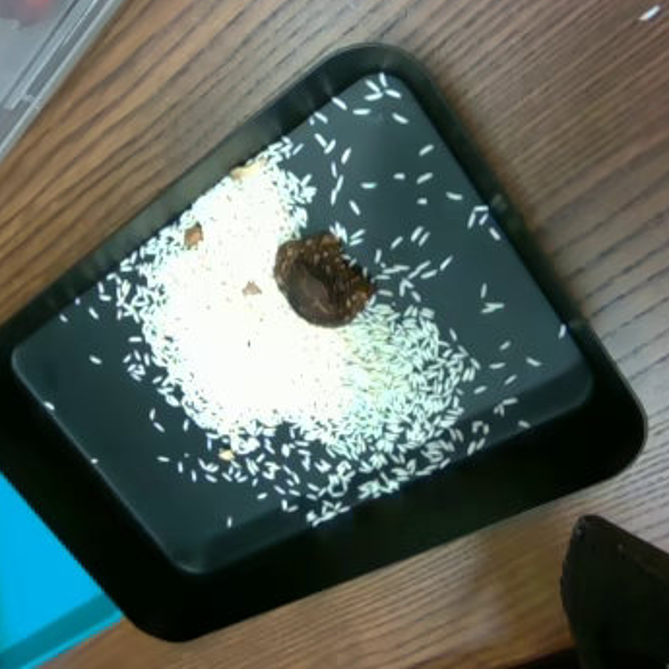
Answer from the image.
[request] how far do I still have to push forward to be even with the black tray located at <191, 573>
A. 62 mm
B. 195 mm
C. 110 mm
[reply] B. 195 mm
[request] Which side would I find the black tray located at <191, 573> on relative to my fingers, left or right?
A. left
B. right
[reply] A. left
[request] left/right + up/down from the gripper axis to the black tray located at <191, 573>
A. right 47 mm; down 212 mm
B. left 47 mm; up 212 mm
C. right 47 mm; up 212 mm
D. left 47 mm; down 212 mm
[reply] D. left 47 mm; down 212 mm
